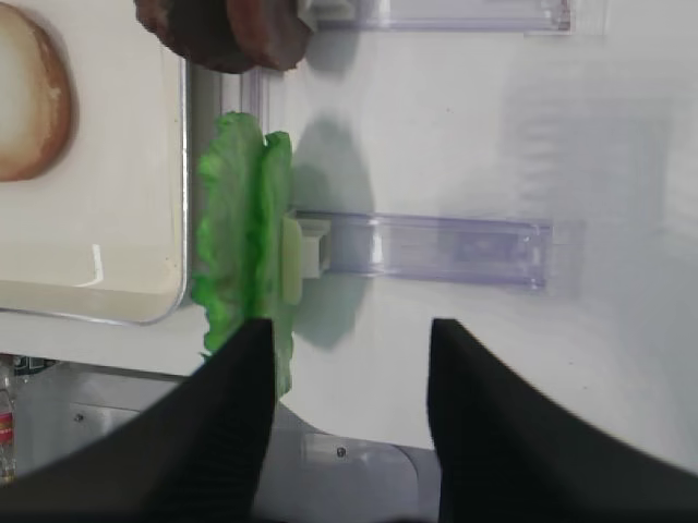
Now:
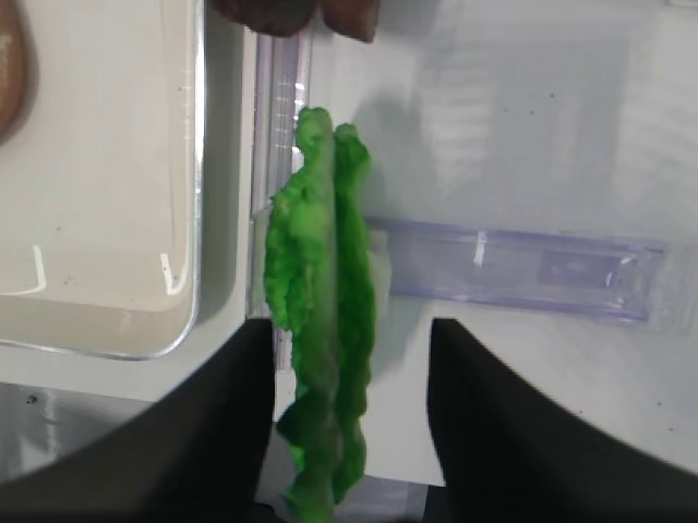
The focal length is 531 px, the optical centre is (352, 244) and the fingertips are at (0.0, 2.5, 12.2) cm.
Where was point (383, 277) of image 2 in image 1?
[311, 253]
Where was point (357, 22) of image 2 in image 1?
[263, 55]
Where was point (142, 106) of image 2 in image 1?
[149, 134]
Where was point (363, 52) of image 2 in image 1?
[306, 86]
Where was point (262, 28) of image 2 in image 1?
[213, 68]
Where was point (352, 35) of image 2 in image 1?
[268, 66]
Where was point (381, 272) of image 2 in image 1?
[308, 249]
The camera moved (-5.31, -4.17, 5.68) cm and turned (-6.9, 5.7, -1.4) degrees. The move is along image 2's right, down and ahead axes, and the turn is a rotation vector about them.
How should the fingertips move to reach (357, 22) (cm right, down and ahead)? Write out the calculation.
In image 1: (263, 55)
Lens distortion: small
Corrected for the turn = (263, 55) rotated by (6.9, -5.7, 1.4) degrees = (207, -29)
Parallax in x = 207 - 357 = -150 px
Pixels from centre = 207 - 352 = -145 px
Depth = (focal length * move right - pixels from centre * move ahead) / parallax = (531 * (-5.31) - (-145) * 5.68) / (-150) = (-2819.61 - (-823.6)) / (-150) = -1996.01 / (-150) = 13.3 cm
Right of the camera = (x - centre x) * depth / focal length = (357 - 352) * 13.3 / 531 = 0.1 cm
Down from the camera = (y - centre y) * depth / focal length = (22 - 244) * 13.3 / 531 = -5.6 cm
Offset = (right, down, depth) - fingertips = (0.1, -5.6, 13.3) - (0.0, 2.5, 12.2) = (0.1, -8.1, 1.1) cm
If I closed now, would that point be between the fingertips? no
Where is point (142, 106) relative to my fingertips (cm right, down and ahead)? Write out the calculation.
In image 1: (149, 134)
Lens distortion: small
Corrected for the turn = (149, 134) rotated by (6.9, -5.7, 1.4) degrees = (81, 52)
Parallax in x = 81 - 142 = -61 px
Pixels from centre = 81 - 352 = -271 px
Depth = (focal length * move right - pixels from centre * move ahead) / parallax = (531 * (-5.31) - (-271) * 5.68) / (-61) = (-2819.61 - (-1539.28)) / (-61) = -1280.33 / (-61) = 21.0 cm
Right of the camera = (x - centre x) * depth / focal length = (142 - 352) * 21.0 / 531 = -8.3 cm
Down from the camera = (y - centre y) * depth / focal length = (106 - 244) * 21.0 / 531 = -5.5 cm
Offset = (right, down, depth) - fingertips = (-8.3, -5.5, 21.0) - (0.0, 2.5, 12.2) = (-8.3, -8.0, 8.8) cm
If I closed now, would that point be between the fingertips? no
